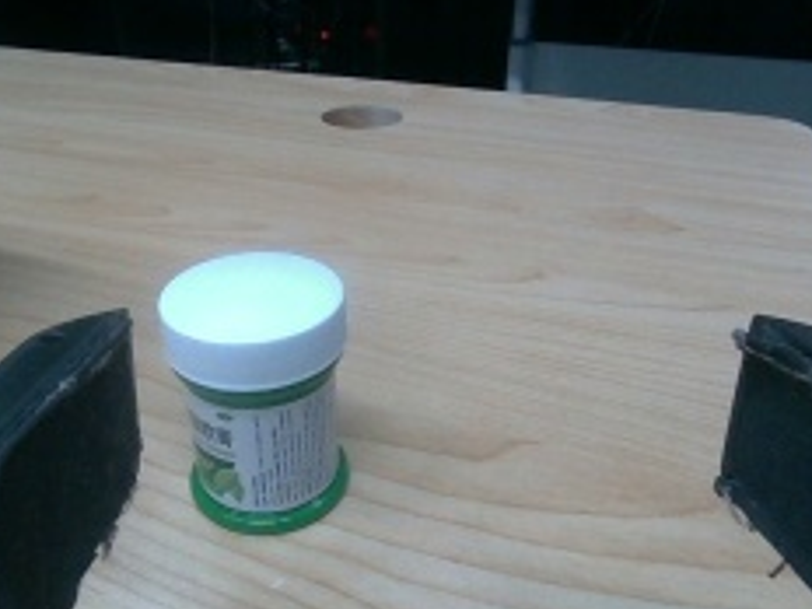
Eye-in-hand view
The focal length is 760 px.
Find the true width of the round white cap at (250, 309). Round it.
4 centimetres.
